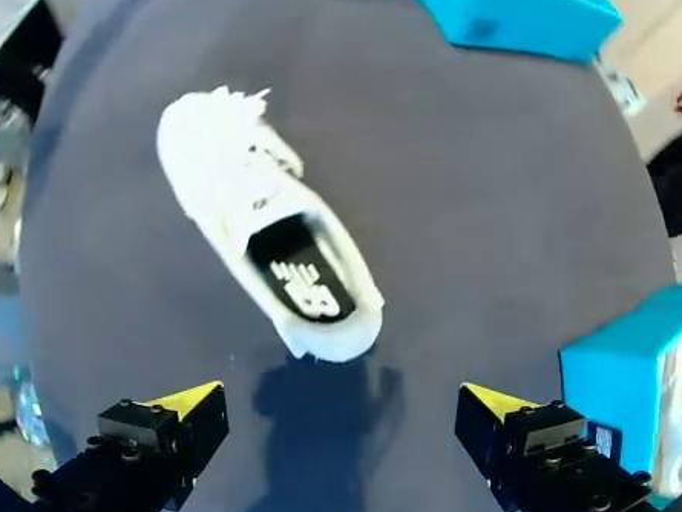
Give me the range from the camera to the spot at pixel <455, 106>.
Options: 33.6 centimeters | 22.7 centimeters
33.6 centimeters
Depth-wise, the spot at pixel <336, 16> or the spot at pixel <377, 267>: which comes first?
Options: the spot at pixel <377, 267> | the spot at pixel <336, 16>
the spot at pixel <377, 267>
How far back from the lens is the spot at pixel <154, 77>?
Options: 32.8 centimeters | 53.5 centimeters
32.8 centimeters
how far the spot at pixel <233, 486> from the spot at pixel <535, 364>
Options: 34.0 centimeters | 14.6 centimeters | 22.3 centimeters
34.0 centimeters
